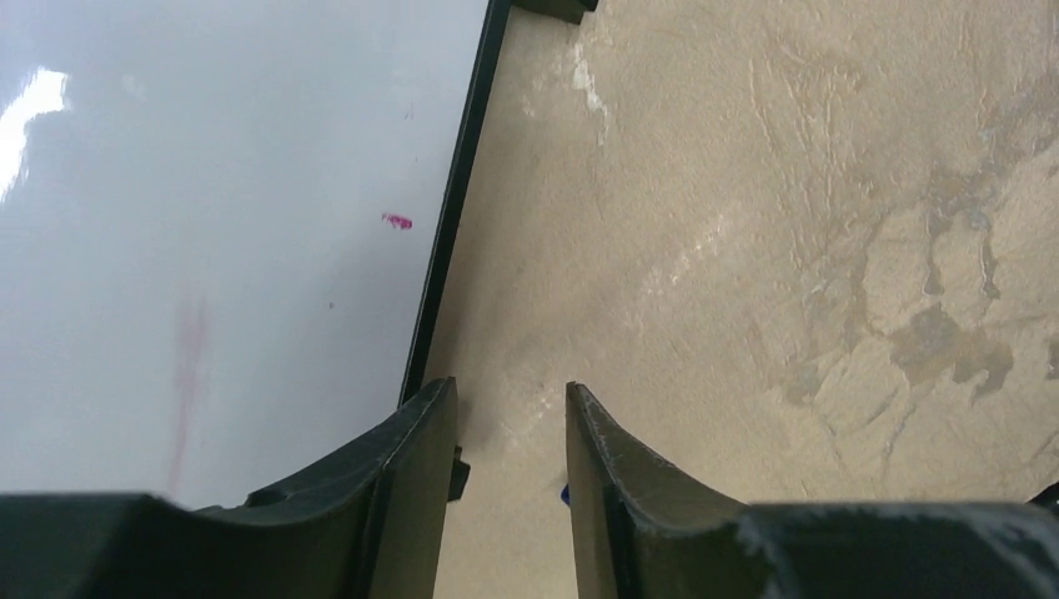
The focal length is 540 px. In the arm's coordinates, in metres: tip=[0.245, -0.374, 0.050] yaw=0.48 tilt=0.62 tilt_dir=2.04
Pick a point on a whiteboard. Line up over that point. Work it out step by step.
Whiteboard: at (230, 130)
Spot straight below the gripper: (512, 350)
Gap right in the image ≈ -0.060 m
Gap up in the image ≈ 0.067 m
Image right, in the arm's axes = (cos(yaw), sin(yaw)) = (cos(0.48), sin(0.48)) = (0.887, 0.462)
Image up, in the arm's axes = (-sin(yaw), cos(yaw)) = (-0.462, 0.887)
Move = gap right × image right + gap up × image up = -0.060 × (0.887, 0.462) + 0.067 × (-0.462, 0.887) = (-0.084, 0.032) m
Goal = tip + move = (0.245, -0.374) + (-0.084, 0.032) = (0.161, -0.342) m
Distance to move = √((-0.084)² + 0.032²) = 0.090 m
Lined up before the move (within 0.02 m)? 0.090 ≥ 0.02, so no
